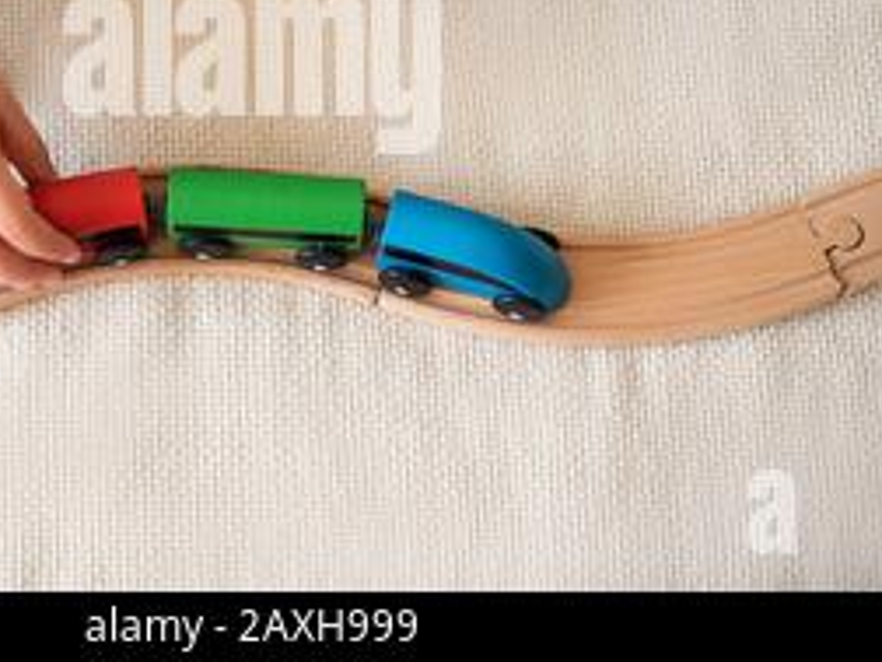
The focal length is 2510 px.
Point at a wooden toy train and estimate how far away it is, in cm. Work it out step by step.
Pixel: (313, 232)
Edge pixels: (33, 190), (565, 267)
Size in the image = √((565 − 33)² + (267 − 190)²) = 538 px
Actual size ≈ 21.5 cm
Depth = focal length × actual size ÷ size in the image = 2510 × 21.5 ÷ 538 = 100.3 cm
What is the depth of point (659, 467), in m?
1.018
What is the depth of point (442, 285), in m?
1.019
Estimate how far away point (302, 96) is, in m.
1.064
